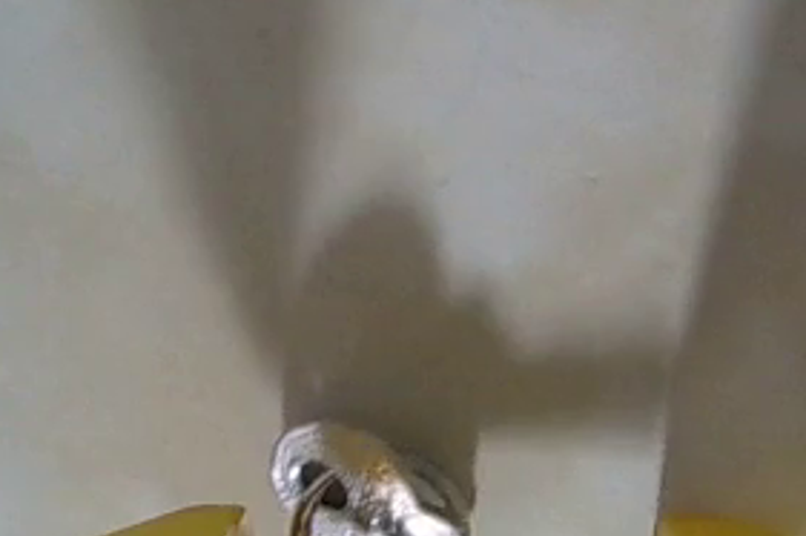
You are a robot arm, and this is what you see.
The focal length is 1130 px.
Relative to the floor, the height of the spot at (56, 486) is 0 millimetres.
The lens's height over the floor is 87 millimetres.
